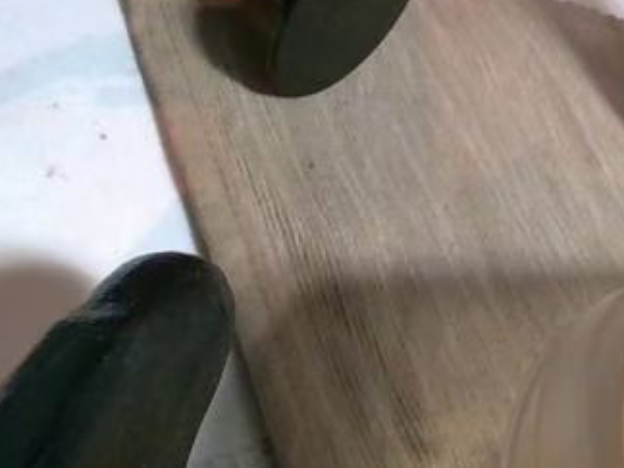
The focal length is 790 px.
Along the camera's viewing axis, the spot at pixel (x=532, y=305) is 0.181 m out.
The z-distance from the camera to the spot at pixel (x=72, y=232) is 0.153 m.
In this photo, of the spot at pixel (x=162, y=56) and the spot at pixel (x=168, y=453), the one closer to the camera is the spot at pixel (x=168, y=453).
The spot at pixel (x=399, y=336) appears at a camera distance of 0.160 m.
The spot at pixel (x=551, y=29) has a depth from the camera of 0.274 m.
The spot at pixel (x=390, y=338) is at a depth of 0.158 m.
